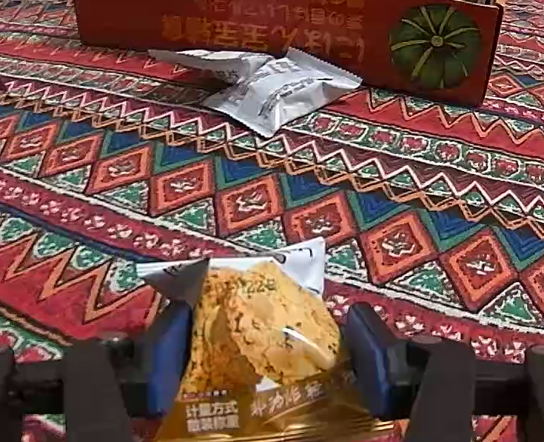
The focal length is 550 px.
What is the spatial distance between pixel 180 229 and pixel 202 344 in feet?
0.375

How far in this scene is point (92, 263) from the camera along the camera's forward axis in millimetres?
217

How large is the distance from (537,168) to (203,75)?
22.3 cm

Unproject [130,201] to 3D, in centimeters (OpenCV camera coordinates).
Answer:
(-6.6, -0.9, 25.1)

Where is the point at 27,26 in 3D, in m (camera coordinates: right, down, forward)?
(-0.238, -0.185, 0.471)

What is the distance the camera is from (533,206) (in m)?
0.250

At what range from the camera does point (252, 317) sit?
0.417ft

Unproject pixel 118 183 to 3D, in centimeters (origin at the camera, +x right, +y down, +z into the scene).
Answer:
(-7.6, -1.8, 26.3)

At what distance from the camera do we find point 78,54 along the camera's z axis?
15.82 inches

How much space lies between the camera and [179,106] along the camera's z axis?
0.328m

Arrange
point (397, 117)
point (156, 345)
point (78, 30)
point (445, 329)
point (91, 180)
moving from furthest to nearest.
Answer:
1. point (78, 30)
2. point (397, 117)
3. point (91, 180)
4. point (445, 329)
5. point (156, 345)

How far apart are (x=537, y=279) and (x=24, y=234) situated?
0.223m

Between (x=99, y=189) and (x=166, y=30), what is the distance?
177 millimetres

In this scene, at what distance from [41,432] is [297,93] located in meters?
0.228

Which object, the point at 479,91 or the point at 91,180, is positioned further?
the point at 479,91

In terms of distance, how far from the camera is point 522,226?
0.238m

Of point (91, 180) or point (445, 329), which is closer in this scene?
point (445, 329)

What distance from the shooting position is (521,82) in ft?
1.219

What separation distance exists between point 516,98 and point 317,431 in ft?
1.011

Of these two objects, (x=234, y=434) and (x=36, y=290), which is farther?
(x=36, y=290)

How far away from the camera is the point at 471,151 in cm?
29.0

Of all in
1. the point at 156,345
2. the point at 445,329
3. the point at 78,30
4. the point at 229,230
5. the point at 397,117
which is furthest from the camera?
the point at 78,30

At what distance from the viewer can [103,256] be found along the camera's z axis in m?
0.220
